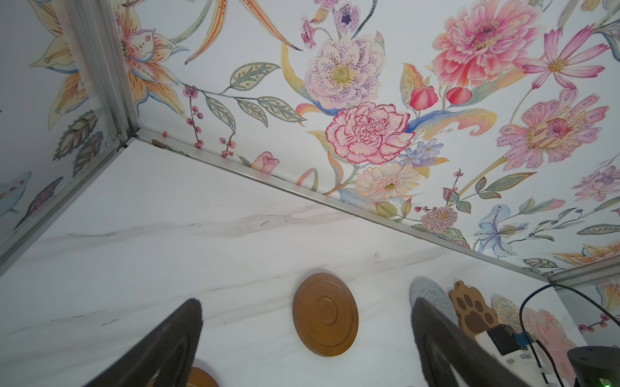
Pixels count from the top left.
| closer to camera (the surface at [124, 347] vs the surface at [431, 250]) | surface at [124, 347] |
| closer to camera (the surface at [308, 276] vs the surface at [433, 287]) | surface at [308, 276] |
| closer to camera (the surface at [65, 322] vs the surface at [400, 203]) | surface at [65, 322] |
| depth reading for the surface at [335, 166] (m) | 0.470 |
